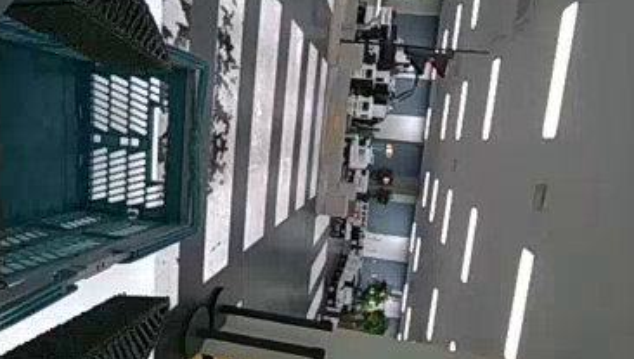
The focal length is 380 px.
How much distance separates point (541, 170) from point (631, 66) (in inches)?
56.78

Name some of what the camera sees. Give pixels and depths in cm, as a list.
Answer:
- crate (40, 141): 40.8 cm

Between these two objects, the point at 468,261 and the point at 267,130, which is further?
the point at 468,261

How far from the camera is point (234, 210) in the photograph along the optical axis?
297.1 cm

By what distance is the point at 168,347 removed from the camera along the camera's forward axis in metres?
2.192

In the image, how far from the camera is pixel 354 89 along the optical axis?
9223 millimetres

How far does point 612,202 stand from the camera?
2634 millimetres

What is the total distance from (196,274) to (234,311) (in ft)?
1.773

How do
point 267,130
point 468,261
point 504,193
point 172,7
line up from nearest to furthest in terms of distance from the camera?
point 172,7 < point 267,130 < point 504,193 < point 468,261

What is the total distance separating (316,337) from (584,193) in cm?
242.9

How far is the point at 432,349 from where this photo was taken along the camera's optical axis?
2906 mm

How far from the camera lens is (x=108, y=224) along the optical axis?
1.365 feet

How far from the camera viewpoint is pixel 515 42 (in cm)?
519.1

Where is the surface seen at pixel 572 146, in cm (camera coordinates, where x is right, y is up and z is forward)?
(222.0, 28.6, 327.4)

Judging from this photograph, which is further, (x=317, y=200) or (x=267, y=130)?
(x=317, y=200)

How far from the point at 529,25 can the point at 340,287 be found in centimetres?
734.1

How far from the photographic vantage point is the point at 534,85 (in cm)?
434.3

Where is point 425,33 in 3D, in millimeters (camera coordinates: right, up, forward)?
(3821, 5155, 13356)
